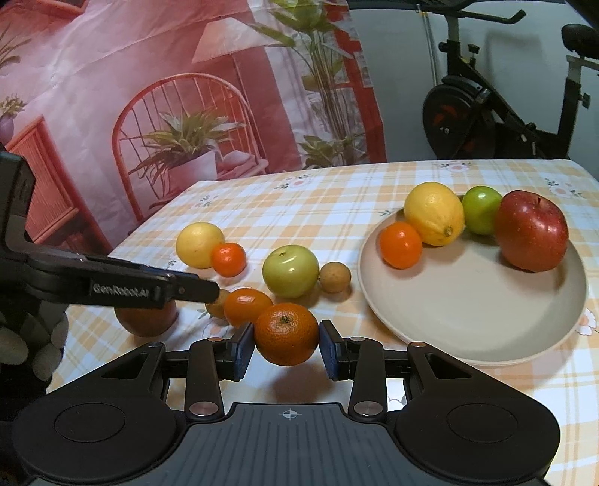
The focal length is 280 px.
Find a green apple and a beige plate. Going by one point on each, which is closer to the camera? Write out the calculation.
Green apple: at (292, 268), depth ≈ 22.3 cm
Beige plate: at (487, 313), depth ≈ 16.0 cm
Depths: 16.0 < 22.3
Closer to the camera: beige plate
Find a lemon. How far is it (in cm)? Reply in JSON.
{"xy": [433, 209], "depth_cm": 20.4}
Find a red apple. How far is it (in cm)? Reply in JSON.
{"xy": [525, 247], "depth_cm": 14.8}
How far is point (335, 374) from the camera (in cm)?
9.8
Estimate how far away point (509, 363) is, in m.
0.11
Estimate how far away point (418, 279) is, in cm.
21.0
